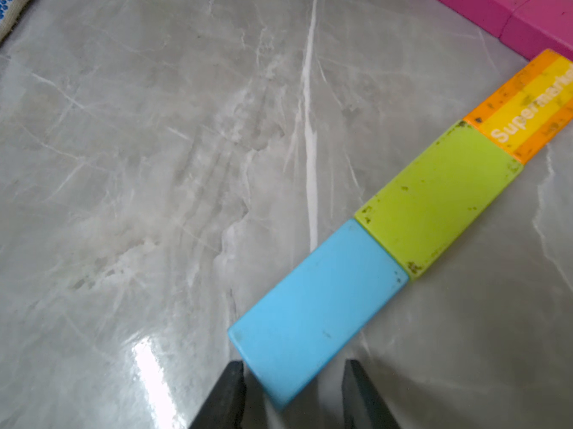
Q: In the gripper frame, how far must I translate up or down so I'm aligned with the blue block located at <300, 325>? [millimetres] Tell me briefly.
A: Roughly 16 millimeters up.
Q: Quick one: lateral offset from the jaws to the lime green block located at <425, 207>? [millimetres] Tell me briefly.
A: Approximately 47 millimeters to the right.
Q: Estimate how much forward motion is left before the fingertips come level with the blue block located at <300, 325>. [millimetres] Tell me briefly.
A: Approx. 6 millimeters.
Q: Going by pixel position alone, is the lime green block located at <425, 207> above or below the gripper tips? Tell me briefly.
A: The lime green block located at <425, 207> appears above the gripper tips in the 2D image.
